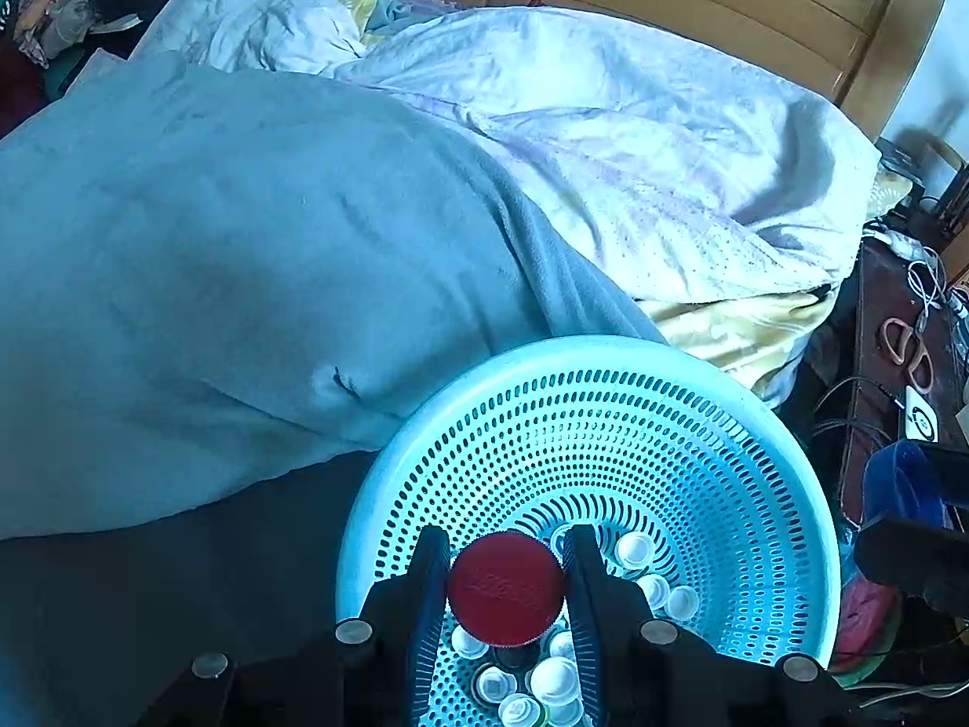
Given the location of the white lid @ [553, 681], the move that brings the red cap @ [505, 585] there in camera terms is 4.2 cm to the right, 17.1 cm down and 23.8 cm forward.
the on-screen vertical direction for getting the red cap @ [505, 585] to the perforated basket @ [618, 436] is up
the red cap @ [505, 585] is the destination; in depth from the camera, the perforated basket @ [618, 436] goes closer
